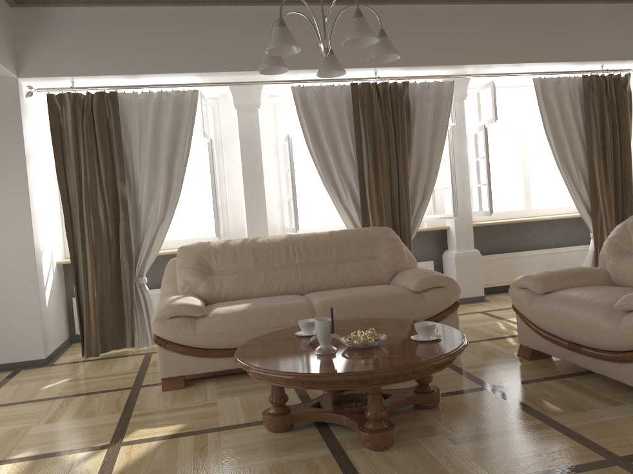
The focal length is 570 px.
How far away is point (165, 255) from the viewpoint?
18.5ft

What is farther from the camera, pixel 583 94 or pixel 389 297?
pixel 583 94

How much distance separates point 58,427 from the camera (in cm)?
311

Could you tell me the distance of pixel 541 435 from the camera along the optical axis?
2512 millimetres

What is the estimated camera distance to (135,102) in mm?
4856

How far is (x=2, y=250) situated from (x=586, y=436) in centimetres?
424

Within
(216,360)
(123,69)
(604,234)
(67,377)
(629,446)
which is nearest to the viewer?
(629,446)

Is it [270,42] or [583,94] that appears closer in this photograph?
[270,42]

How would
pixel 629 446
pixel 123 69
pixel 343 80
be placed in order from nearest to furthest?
1. pixel 629 446
2. pixel 123 69
3. pixel 343 80

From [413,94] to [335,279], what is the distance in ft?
6.86

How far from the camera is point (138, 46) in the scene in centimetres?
468

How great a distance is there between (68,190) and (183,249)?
1.20 metres

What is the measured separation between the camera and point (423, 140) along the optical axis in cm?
539

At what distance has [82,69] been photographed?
4.60 meters

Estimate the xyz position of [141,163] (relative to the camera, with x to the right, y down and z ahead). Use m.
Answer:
(-1.49, -0.63, 4.88)

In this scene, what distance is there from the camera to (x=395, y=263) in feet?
14.7

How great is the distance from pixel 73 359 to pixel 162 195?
1549 mm

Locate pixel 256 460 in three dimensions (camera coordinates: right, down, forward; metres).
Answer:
(-0.26, 0.97, 2.49)

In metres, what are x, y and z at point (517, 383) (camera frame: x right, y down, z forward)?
(1.13, 0.83, 3.24)

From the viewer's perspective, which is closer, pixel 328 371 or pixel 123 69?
pixel 328 371

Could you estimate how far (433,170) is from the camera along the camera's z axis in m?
5.41

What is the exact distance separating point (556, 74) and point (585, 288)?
3.08 m

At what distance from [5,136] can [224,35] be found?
6.35 feet
